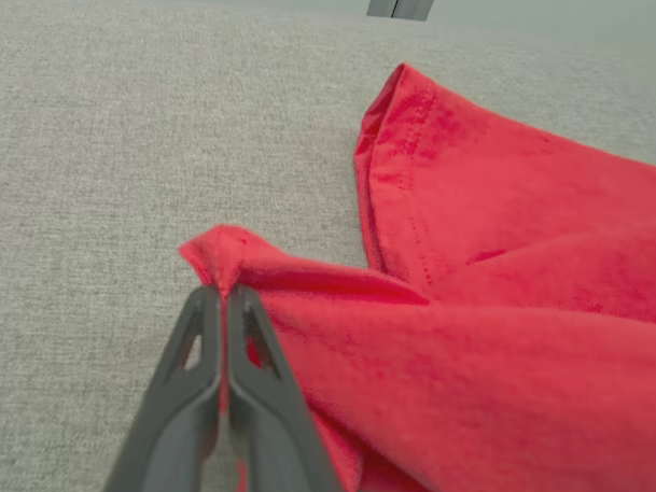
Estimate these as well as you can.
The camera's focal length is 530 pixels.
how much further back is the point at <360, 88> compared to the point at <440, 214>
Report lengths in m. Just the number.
0.064
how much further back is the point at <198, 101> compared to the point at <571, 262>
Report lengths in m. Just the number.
0.047
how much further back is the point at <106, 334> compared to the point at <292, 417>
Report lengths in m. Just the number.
0.068
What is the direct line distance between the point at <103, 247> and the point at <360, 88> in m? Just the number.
0.156
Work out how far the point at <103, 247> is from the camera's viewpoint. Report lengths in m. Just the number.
0.162
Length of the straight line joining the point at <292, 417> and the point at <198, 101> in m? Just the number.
0.187
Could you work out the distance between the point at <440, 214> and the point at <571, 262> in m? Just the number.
0.044
